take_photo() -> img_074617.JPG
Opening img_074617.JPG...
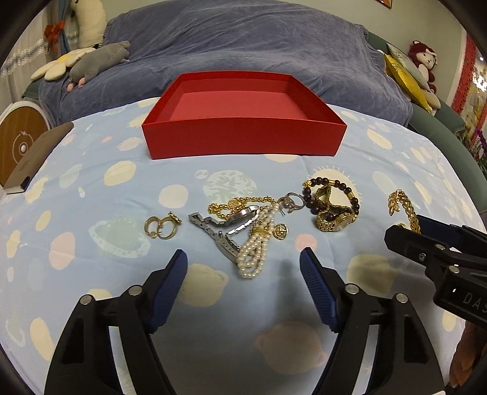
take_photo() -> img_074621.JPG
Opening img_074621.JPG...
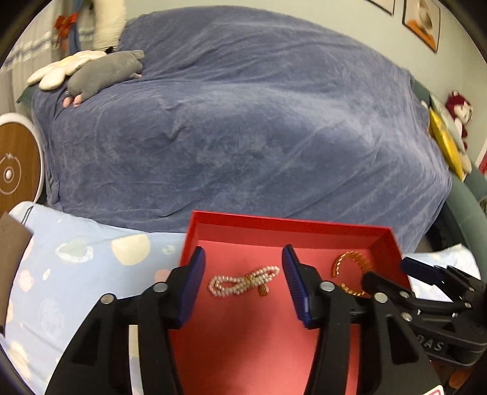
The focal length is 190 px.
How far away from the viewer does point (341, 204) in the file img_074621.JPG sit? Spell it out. sixty-three centimetres
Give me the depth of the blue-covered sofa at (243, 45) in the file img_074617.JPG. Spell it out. seventy-nine centimetres
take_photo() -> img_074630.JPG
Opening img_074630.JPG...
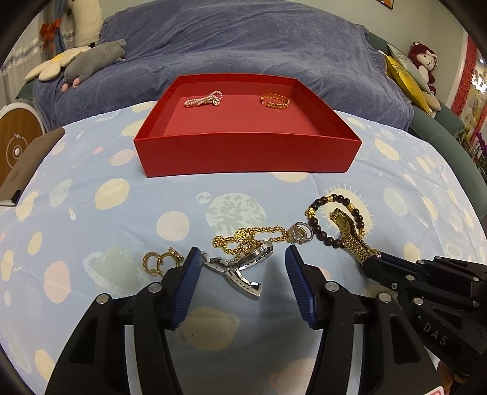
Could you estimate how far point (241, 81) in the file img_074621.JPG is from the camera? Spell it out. sixty-nine centimetres
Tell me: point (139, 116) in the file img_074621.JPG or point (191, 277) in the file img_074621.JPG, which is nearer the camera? point (191, 277) in the file img_074621.JPG
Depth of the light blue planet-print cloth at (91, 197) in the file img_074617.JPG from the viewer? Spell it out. sixteen centimetres
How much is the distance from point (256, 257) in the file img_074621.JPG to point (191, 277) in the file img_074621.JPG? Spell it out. twelve centimetres
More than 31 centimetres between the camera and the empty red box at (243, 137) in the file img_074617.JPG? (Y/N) N
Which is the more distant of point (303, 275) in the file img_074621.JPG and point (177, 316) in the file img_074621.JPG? point (303, 275) in the file img_074621.JPG
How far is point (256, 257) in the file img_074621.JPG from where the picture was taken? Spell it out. twenty centimetres
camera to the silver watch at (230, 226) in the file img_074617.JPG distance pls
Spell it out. sixteen centimetres
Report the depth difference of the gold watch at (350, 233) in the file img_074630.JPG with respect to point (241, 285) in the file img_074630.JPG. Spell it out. three centimetres
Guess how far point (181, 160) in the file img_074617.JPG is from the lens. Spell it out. twenty-one centimetres
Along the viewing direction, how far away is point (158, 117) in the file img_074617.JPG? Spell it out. twenty-two centimetres
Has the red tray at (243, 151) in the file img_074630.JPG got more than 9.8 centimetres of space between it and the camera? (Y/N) Y
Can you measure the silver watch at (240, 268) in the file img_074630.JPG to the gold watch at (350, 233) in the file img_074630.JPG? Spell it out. ten centimetres
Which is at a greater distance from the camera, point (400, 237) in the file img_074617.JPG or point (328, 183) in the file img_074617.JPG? point (328, 183) in the file img_074617.JPG
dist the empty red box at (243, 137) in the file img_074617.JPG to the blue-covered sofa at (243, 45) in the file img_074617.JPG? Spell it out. one hundred three centimetres
